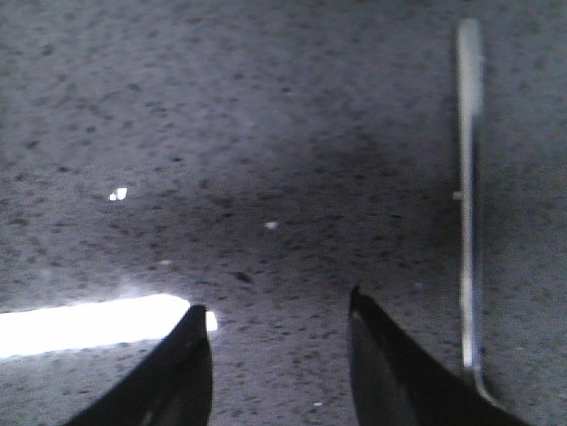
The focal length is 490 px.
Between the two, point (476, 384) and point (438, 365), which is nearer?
point (438, 365)

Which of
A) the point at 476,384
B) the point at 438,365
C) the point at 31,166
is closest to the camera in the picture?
the point at 438,365

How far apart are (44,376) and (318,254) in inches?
4.43

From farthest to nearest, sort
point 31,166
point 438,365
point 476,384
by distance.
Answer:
1. point 476,384
2. point 31,166
3. point 438,365

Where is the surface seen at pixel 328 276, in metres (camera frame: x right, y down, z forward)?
(0.017, 0.025, 0.189)

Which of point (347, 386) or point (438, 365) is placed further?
point (347, 386)

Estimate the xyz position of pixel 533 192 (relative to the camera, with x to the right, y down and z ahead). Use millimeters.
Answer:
(97, -8, 194)

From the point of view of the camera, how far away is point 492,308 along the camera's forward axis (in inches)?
7.72

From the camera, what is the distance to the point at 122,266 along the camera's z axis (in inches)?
7.17

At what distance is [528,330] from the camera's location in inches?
7.80

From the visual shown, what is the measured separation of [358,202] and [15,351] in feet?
0.459

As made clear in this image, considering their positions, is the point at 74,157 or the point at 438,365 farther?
the point at 74,157

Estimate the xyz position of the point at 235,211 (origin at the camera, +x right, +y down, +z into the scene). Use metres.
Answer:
(-0.018, -0.001, 0.184)

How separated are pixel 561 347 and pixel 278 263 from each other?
0.388 feet

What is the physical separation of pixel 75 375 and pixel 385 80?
0.529 ft

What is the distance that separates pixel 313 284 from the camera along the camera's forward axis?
18.9 centimetres

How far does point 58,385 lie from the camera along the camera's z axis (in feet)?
0.602

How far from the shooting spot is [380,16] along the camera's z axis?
0.602 ft

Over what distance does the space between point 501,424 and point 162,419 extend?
1.84 inches

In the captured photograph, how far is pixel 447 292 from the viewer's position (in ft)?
0.636

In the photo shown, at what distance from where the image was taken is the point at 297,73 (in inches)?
7.18

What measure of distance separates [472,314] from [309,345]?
0.214 ft

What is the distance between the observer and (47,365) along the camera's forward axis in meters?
0.182
